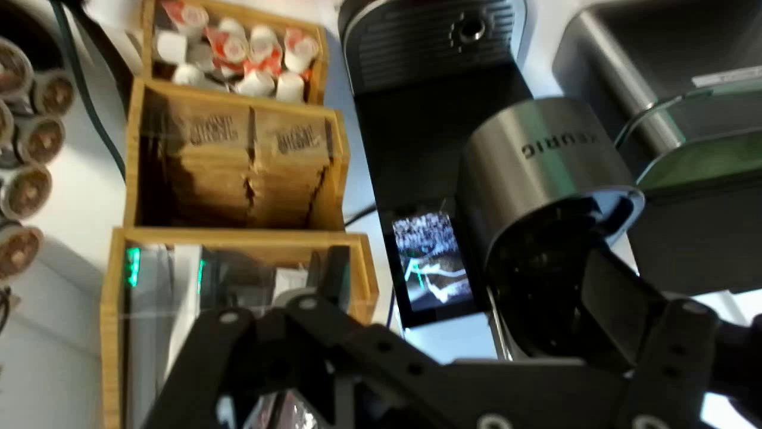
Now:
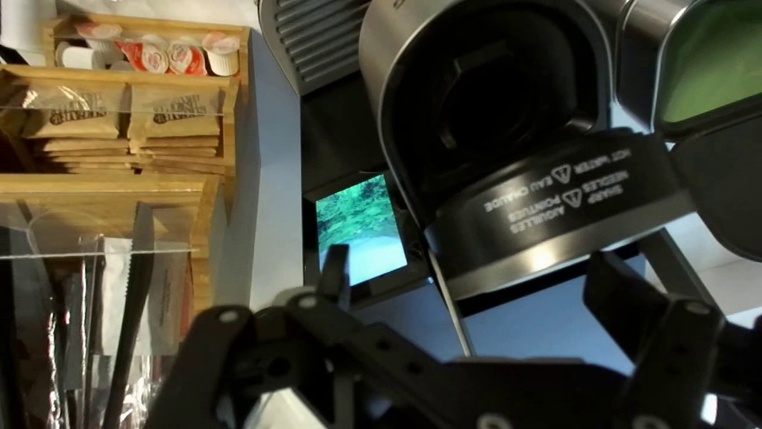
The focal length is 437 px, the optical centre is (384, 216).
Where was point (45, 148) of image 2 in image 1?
[182, 161]
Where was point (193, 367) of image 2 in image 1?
on the gripper
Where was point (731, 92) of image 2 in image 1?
[678, 174]
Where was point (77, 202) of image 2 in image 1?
[264, 248]
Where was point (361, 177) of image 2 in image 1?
[429, 209]
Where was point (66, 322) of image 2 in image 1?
hidden
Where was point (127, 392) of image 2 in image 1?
hidden
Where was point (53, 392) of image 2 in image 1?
hidden
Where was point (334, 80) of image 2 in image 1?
[388, 87]
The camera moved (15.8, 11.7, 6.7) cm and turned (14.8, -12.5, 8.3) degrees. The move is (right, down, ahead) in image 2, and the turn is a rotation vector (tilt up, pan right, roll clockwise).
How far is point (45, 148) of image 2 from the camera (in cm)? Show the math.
Same point in image 1: (182, 161)
Lens distortion: small
Without the rotation = (182, 161) rotated by (-14.8, 12.5, -8.3) degrees = (290, 296)
Parallax in x = 290 - 45 = 245 px
Pixels from centre = 290 - 384 = -94 px
Depth = (focal length × move right - pixels from centre × move ahead) / parallax = (437 × 15.8 - (-94) × 6.7) / 245 = (6904.6 - (-629.8)) / 245 = 7534.4 / 245 = 30.8 cm
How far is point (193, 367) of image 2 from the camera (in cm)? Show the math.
Same point in image 1: it moves with the camera, so can't triangulate
Estimated depth ≈ 9.0 cm
